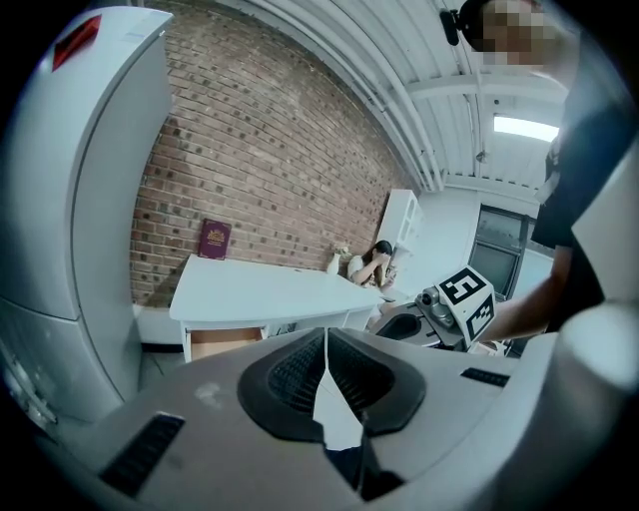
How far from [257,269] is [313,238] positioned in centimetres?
56.1

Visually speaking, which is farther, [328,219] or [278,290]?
[328,219]

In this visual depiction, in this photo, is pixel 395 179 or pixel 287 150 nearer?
pixel 287 150

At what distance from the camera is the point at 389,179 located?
1.785 m

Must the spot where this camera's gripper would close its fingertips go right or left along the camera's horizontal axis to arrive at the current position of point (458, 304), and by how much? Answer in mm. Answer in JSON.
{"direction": "right", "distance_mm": 167}

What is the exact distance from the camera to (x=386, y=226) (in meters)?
1.744

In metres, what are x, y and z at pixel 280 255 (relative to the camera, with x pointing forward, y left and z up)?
(1.141, 0.325, -0.006)

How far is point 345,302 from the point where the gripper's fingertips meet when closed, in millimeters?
818

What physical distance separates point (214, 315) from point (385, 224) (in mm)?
1857

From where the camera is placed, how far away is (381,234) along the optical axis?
5.811ft

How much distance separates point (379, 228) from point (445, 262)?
1.420 m

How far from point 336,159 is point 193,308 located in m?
1.415

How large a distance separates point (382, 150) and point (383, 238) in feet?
3.597

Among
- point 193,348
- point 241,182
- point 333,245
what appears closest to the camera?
point 193,348

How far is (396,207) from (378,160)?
1.984ft

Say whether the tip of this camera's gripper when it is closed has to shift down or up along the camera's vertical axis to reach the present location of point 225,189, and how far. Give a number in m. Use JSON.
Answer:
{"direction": "up", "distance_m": 0.449}

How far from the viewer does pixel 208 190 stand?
2.323ft

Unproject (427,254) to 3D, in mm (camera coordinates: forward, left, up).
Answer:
(2330, -1847, 22)

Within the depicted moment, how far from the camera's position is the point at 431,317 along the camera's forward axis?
0.604 feet

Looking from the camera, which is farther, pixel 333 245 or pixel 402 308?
pixel 333 245

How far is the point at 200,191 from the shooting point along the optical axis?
68.1cm

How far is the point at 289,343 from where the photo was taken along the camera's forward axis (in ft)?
0.277

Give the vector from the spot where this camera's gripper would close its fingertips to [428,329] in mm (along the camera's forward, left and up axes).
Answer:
(66, -144, -53)

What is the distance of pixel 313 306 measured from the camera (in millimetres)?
699

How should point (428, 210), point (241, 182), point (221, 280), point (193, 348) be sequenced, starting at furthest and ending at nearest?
point (428, 210), point (241, 182), point (221, 280), point (193, 348)

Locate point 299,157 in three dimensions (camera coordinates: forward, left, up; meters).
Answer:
(0.990, 0.170, 0.723)

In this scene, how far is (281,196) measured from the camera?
1006mm
